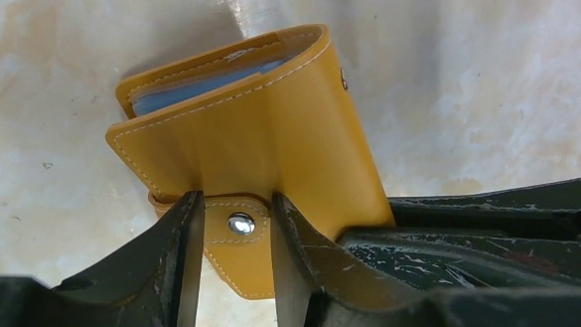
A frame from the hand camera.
jaw tip to the card holder near <253, 135> distance: 1.3 inches
